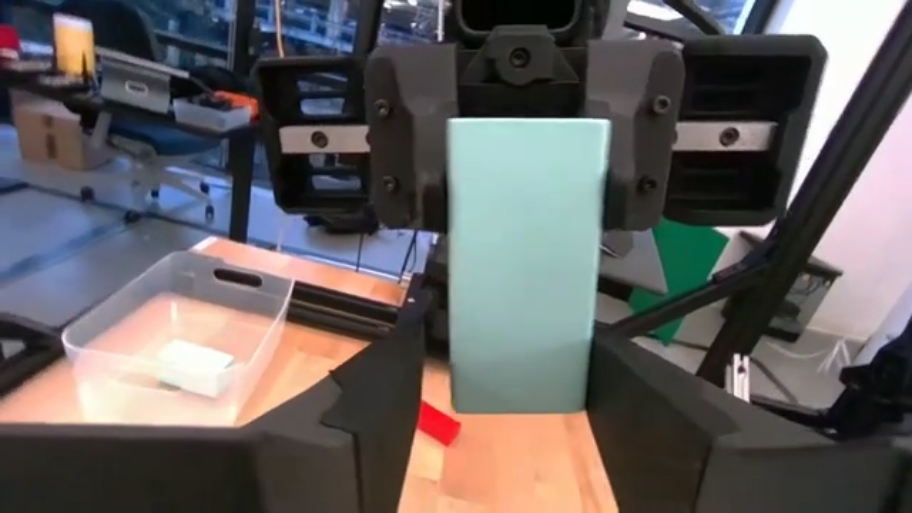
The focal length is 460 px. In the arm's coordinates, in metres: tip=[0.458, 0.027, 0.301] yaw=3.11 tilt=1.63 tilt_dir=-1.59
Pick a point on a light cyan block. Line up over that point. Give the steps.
Light cyan block: pixel (520, 264)
Where the gripper would land: (502, 341)
Offset right in the image ≈ -0.003 m
Offset up in the image ≈ -0.006 m, after correcting for the viewing angle (in raw pixels, the point is above the landing spot)
Image right, in the arm's axes = (cos(yaw), sin(yaw)) = (cos(3.11), sin(3.11)) = (-1.000, 0.032)
Image up, in the arm's axes = (-sin(yaw), cos(yaw)) = (-0.032, -1.000)
Move = offset right × image right + offset up × image up = -0.003 × (-1.000, 0.032) + (-0.006) × (-0.032, -1.000) = (0.003, 0.006) m
New position = tip + move = (0.458, 0.027) + (0.003, 0.006) = (0.461, 0.033) m
Distance to move = √(0.003² + 0.006²) = 0.007 m
Lined up to begin with (within 0.02 m)? 0.007 < 0.02, so yes
